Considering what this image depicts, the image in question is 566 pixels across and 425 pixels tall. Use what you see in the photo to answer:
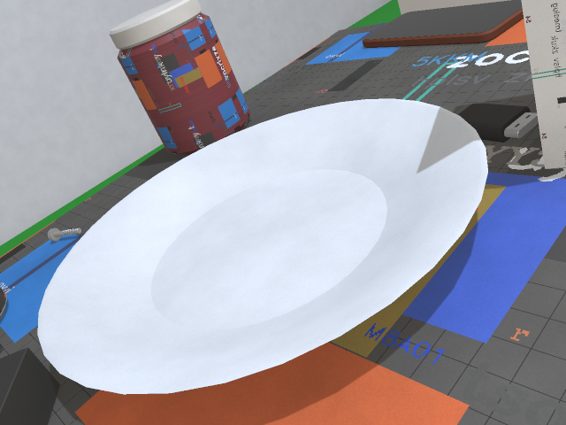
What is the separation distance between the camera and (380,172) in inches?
10.95

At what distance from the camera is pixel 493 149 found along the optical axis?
0.878ft

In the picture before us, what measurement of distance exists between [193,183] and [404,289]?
203 millimetres

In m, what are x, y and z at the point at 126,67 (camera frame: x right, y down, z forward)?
(-0.121, -0.112, 0.401)

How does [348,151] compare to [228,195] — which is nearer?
[348,151]

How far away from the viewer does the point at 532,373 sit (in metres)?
0.155

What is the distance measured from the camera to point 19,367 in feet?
0.701

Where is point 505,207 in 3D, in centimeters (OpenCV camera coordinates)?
(9.6, -0.2, 22.5)

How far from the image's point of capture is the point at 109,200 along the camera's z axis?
1.363 feet

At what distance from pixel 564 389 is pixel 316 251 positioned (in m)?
0.120

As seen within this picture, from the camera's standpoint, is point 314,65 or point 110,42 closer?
point 314,65

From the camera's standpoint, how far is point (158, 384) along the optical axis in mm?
175

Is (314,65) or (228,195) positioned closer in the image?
(228,195)

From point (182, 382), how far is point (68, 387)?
0.298 ft

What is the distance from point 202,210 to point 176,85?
0.403 ft

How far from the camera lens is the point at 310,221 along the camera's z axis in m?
0.267

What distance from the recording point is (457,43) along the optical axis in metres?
0.418
